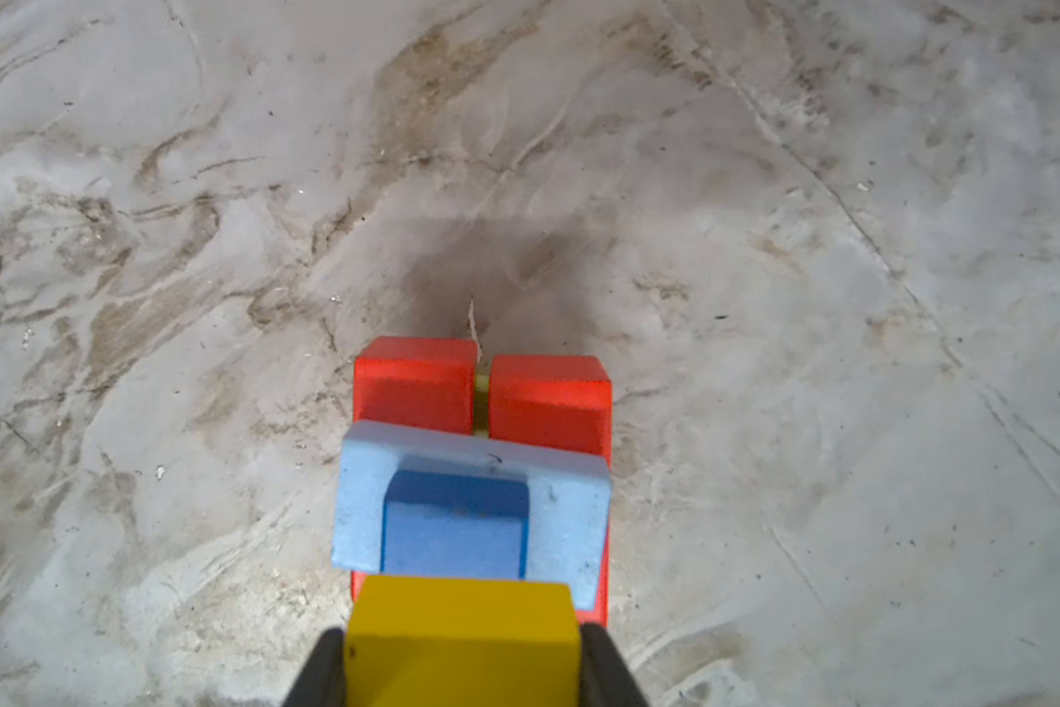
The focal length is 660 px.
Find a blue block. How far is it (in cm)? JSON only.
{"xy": [453, 520], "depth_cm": 13.3}
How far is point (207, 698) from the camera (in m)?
0.221
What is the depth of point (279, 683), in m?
0.218
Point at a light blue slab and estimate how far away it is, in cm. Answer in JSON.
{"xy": [571, 488], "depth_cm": 14.3}
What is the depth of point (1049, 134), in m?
0.187
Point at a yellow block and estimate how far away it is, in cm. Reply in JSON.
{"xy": [460, 650], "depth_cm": 8.5}
